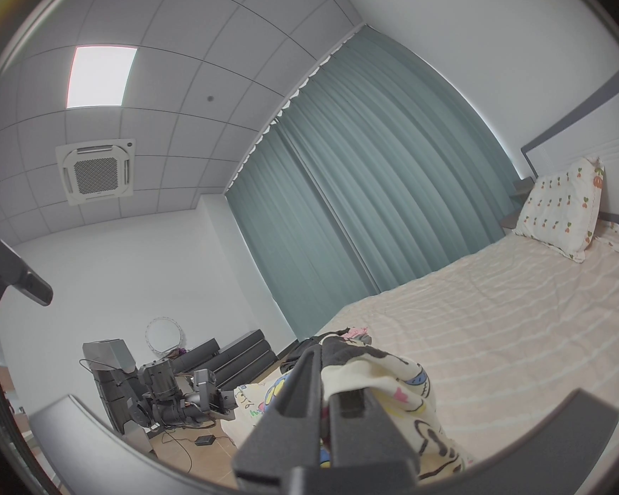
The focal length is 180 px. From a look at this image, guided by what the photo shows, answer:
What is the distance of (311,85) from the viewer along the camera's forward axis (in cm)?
176.3

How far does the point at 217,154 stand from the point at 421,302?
9.427 feet

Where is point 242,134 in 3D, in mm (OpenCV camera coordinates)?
(-927, -1530, 2185)

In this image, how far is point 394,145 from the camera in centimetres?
145.4

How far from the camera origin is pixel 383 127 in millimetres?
1462

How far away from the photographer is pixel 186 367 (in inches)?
63.02

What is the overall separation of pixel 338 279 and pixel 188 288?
2152 mm

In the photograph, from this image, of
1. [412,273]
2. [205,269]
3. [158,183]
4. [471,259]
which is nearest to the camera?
[471,259]

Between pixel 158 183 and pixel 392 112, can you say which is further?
pixel 158 183

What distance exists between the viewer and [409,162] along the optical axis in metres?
1.42

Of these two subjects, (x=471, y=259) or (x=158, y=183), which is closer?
(x=471, y=259)

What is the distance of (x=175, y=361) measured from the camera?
155.2 cm

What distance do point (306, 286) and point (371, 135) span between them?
194.9 centimetres

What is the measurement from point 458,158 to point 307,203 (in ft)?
5.29

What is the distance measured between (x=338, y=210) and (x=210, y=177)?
6.958ft

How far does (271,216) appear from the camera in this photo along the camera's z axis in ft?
8.38

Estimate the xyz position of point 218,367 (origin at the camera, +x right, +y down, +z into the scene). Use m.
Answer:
(-1.124, 1.439, 1.845)

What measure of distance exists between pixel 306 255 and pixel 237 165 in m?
1.85

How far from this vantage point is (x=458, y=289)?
756 millimetres

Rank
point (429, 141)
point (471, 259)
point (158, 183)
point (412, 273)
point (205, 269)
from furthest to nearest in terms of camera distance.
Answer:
point (205, 269)
point (158, 183)
point (412, 273)
point (429, 141)
point (471, 259)

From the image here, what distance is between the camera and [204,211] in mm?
2825

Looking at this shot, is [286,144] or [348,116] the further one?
[286,144]

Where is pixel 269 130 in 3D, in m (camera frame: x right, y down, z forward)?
(-0.565, -1.617, 2.267)
